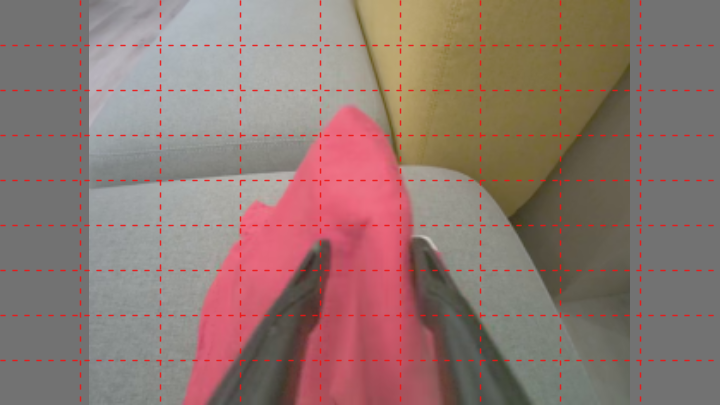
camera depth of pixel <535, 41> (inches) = 13.5
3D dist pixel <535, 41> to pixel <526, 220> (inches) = 16.9
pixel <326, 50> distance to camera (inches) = 25.3
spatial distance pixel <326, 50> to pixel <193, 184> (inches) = 17.5
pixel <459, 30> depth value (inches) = 13.6
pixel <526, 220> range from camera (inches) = 25.4
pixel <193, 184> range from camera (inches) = 14.4
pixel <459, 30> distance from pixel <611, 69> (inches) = 9.1
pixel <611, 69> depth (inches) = 14.9
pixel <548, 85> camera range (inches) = 15.2
